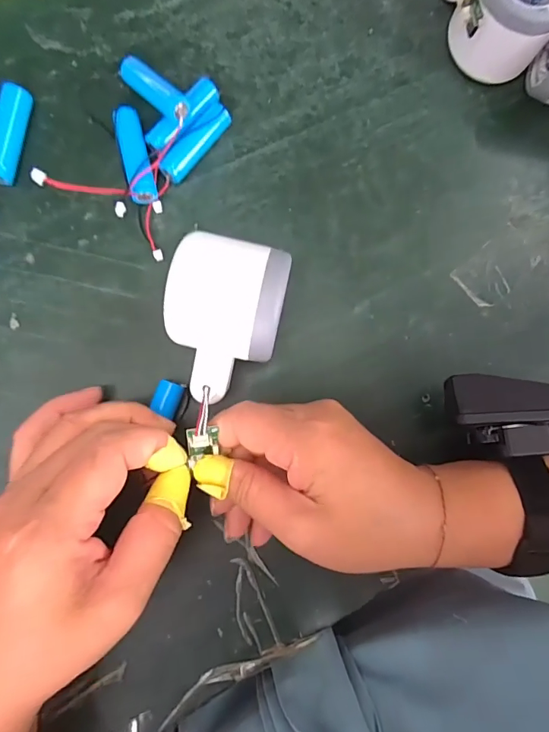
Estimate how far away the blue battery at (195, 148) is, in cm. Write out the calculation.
Edges: (225, 107), (166, 175)
True size ≈ 5.3 cm
Apparent size = sqrt((225 - 166)^2 + (175 - 107)^2) = 90 px
Focal length ≈ 430 px
Distance from the camera = focal length * true size / apparent size = 430 * 5.3 / 90 = 25.3 cm
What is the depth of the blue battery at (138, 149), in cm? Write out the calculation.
Edges: (123, 105), (147, 204)
True size ≈ 5.7 cm
Apparent size = sqrt((147 - 123)^2 + (204 - 105)^2) = 102 px
Distance from the camera = focal length * true size / apparent size = 430 * 5.7 / 102 = 24.0 cm
